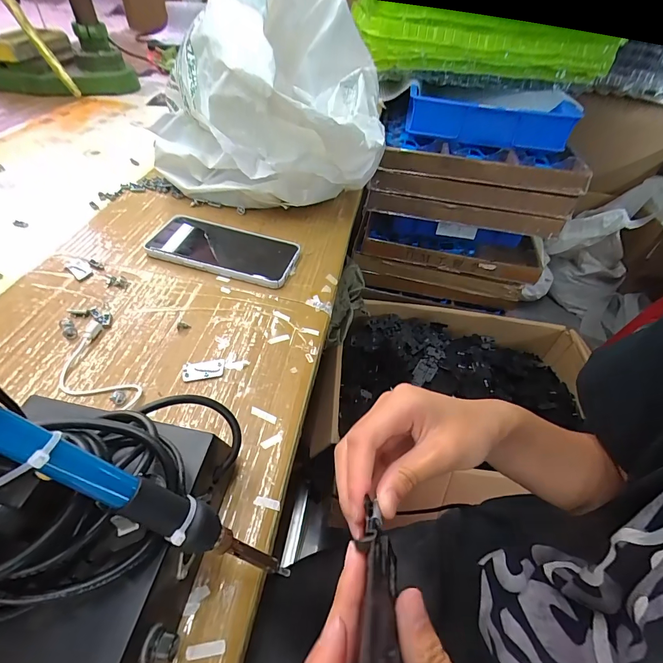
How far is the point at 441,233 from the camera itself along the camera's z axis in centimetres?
93.4

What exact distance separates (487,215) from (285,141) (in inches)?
23.27

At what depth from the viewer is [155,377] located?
1.020 feet

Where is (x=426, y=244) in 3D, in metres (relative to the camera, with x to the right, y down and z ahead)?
(0.259, -0.235, 0.983)

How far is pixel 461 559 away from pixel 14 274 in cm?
55.3

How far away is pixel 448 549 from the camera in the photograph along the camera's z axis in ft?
1.271

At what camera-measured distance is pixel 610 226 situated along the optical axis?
4.843 ft

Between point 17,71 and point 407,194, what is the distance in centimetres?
82.4

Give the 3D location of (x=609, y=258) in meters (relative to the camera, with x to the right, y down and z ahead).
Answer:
(1.161, -0.306, 1.518)

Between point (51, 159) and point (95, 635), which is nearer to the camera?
point (95, 635)

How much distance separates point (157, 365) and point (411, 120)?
32.37 inches

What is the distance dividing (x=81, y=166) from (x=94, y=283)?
0.935 ft

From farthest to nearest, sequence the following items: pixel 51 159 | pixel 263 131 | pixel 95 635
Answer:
1. pixel 51 159
2. pixel 263 131
3. pixel 95 635

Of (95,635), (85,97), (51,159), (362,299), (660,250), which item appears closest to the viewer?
(95,635)

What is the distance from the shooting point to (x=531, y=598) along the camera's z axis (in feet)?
1.068

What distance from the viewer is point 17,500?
14.7 centimetres

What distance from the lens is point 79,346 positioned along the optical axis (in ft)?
1.056

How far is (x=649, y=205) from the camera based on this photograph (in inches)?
57.84

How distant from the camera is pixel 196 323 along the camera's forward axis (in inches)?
14.00

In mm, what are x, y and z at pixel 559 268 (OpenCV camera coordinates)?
(1004, -278, 1598)

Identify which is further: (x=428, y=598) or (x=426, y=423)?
(x=428, y=598)

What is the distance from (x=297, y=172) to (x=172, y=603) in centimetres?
42.2
